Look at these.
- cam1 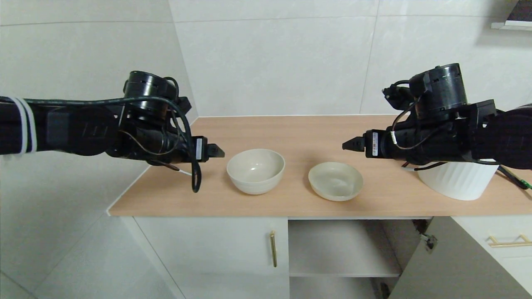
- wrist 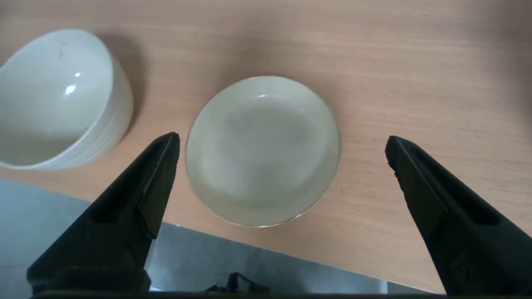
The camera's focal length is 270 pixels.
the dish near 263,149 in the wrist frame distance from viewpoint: 283 millimeters
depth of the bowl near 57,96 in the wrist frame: 322 millimeters
